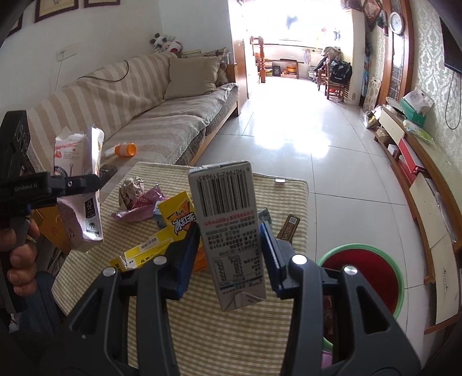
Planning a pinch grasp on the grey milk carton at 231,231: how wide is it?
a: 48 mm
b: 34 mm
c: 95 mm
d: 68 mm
b: 34 mm

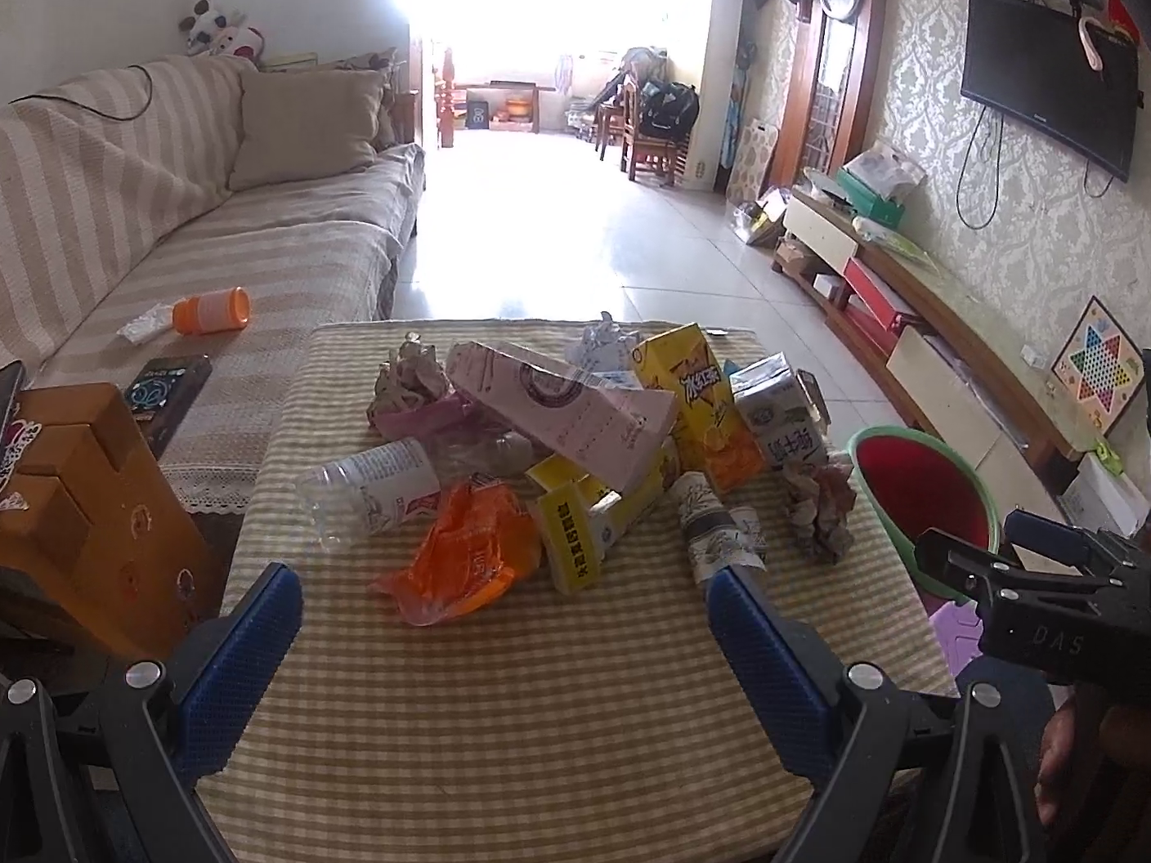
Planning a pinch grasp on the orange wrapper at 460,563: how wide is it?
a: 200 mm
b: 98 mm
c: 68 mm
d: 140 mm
b: 98 mm

